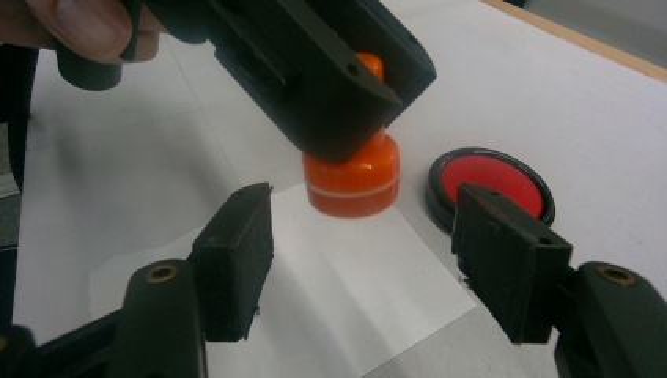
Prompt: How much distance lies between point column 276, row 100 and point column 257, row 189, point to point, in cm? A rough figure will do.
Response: Around 3 centimetres

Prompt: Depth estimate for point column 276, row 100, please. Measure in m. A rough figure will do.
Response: Around 0.07 metres

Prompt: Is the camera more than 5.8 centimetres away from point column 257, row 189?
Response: Yes

